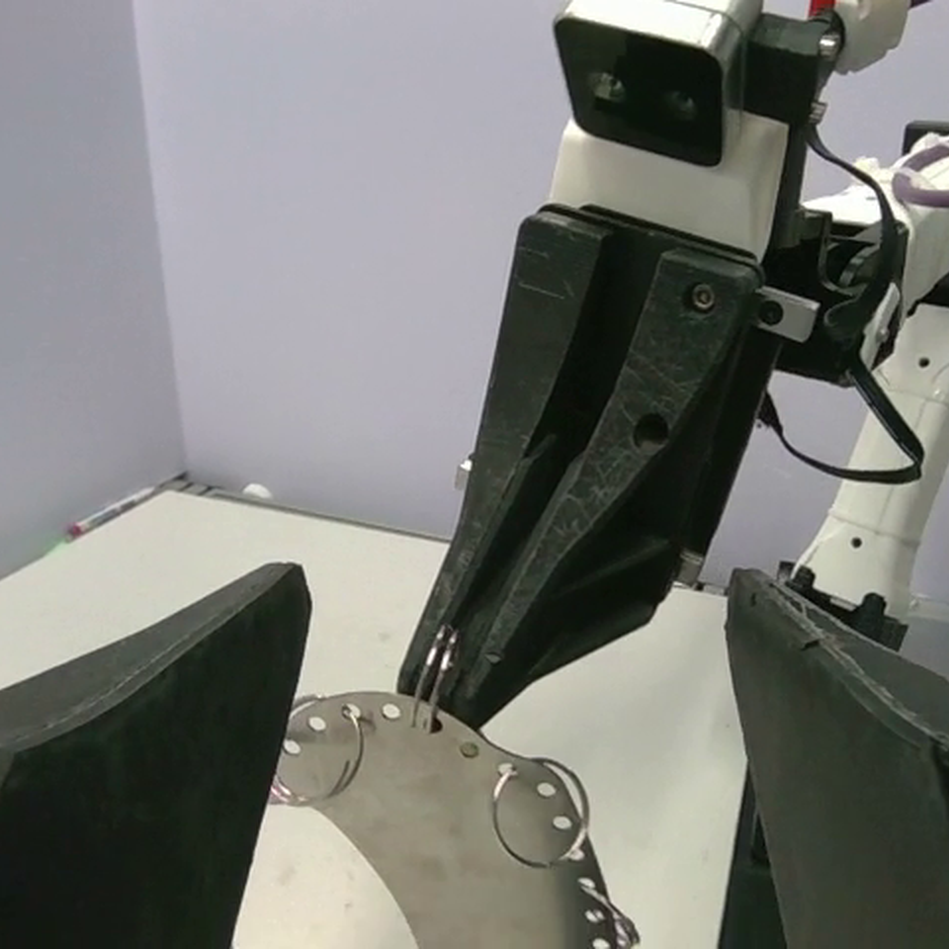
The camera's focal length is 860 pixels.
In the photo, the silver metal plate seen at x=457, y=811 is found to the left of the gripper.
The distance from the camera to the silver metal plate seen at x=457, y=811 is 0.18 m.
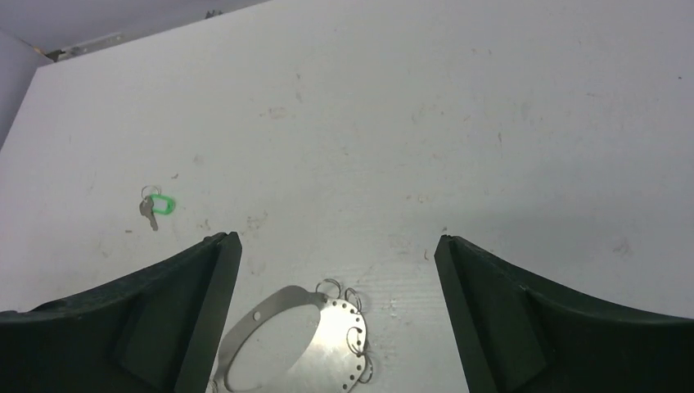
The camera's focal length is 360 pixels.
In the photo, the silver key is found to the left of the gripper.
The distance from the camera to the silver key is 0.46 m.
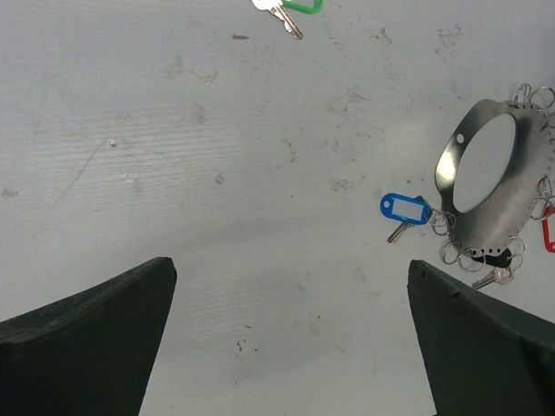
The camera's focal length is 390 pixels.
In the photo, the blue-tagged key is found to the right of the gripper.
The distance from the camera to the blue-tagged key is 0.35 m.
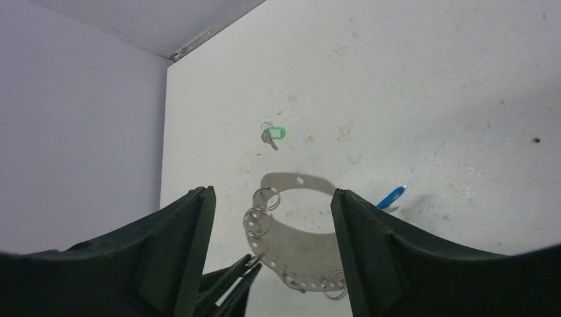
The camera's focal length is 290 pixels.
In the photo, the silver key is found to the left of the gripper.
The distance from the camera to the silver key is 0.58 m.
